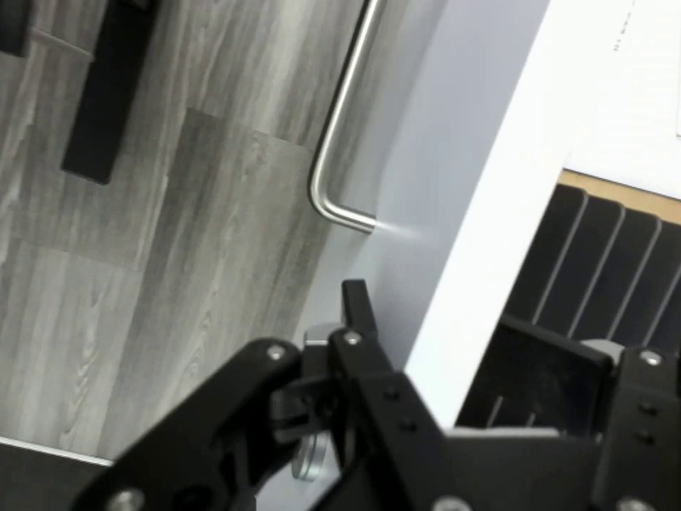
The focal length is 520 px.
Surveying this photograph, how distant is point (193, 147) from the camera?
33.82 inches

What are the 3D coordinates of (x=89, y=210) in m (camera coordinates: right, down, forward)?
(-0.422, -0.076, 0.856)

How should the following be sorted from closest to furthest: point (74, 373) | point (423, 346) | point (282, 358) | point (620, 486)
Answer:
point (620, 486)
point (282, 358)
point (423, 346)
point (74, 373)

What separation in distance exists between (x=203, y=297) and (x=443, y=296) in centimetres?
82.6

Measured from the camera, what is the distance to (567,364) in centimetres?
12.3

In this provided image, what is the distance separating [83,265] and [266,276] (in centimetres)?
31.3

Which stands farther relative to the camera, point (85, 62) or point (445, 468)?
point (85, 62)

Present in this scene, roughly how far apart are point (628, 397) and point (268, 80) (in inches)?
32.87

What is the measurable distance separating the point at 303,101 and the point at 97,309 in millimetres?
508

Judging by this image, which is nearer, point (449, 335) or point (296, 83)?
point (449, 335)

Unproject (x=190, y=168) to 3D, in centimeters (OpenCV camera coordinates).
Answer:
(-25.3, -14.6, 86.6)

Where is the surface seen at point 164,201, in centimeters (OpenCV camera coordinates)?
(-29.8, -9.2, 87.2)

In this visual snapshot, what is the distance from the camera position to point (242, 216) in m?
0.900

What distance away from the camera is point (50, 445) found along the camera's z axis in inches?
37.18

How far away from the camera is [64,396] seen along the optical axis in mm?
926

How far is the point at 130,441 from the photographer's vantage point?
969mm

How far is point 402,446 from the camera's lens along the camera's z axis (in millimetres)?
83

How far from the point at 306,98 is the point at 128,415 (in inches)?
26.00

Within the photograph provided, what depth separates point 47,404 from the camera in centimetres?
92.5

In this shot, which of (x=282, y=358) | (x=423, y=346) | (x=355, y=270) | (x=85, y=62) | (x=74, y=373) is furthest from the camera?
(x=74, y=373)

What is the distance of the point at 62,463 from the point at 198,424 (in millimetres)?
1050

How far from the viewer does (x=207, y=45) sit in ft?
2.707

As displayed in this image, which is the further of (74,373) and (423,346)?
(74,373)
